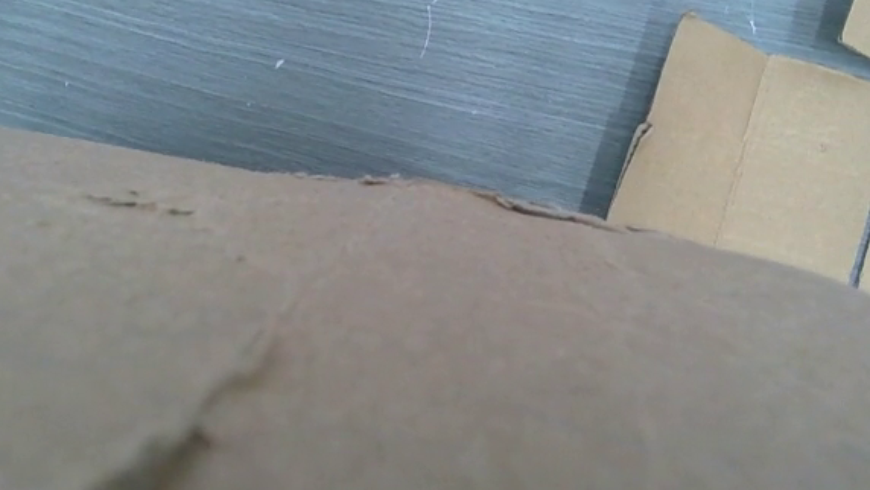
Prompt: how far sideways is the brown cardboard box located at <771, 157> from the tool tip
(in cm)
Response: 17.5cm to the right.

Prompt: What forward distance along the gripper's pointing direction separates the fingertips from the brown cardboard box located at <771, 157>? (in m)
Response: Roughly 0.126m.

